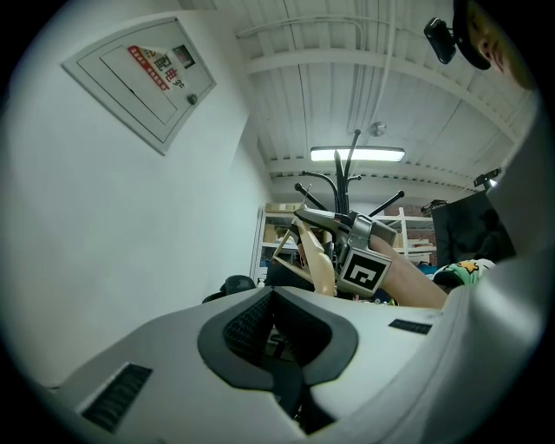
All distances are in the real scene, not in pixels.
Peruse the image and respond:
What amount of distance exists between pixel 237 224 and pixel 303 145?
1548 millimetres

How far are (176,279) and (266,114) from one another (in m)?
1.884

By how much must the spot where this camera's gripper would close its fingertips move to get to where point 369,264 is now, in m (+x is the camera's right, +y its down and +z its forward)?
(0.108, 0.004, 0.025)

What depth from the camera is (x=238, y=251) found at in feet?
4.619

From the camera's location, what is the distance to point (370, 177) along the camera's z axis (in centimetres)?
226.2

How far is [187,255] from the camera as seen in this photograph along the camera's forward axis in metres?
0.512

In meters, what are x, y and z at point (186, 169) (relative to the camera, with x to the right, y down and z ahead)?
(-0.384, -0.209, 0.481)

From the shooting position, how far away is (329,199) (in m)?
2.620

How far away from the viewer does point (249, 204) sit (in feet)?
5.347

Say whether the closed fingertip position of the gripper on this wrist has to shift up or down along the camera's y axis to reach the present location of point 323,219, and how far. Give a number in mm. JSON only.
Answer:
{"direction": "up", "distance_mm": 50}

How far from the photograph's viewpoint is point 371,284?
5.23 inches

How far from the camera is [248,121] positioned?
140.9 centimetres

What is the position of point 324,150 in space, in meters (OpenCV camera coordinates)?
(0.568, -0.780, 1.360)

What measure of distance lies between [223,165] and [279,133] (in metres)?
1.375

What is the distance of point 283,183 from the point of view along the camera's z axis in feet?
8.858

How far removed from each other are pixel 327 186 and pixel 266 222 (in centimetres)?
143.9

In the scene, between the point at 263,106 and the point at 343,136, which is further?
the point at 343,136

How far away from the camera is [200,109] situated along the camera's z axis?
1.594ft

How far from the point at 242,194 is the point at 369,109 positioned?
6.072 ft

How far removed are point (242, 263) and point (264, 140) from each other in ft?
5.887

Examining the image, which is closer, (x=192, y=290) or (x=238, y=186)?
(x=192, y=290)

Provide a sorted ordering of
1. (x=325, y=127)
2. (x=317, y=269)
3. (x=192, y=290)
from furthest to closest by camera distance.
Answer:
1. (x=325, y=127)
2. (x=192, y=290)
3. (x=317, y=269)

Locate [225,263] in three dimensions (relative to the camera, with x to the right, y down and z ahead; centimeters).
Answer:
(-46.8, 42.1, 114.0)

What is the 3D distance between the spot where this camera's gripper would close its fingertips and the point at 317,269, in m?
0.032

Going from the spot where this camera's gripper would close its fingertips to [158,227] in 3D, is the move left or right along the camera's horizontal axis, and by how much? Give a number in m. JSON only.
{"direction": "left", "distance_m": 0.426}

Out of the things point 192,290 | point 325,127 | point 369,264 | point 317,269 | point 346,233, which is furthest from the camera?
point 325,127

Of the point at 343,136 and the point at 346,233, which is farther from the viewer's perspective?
the point at 343,136
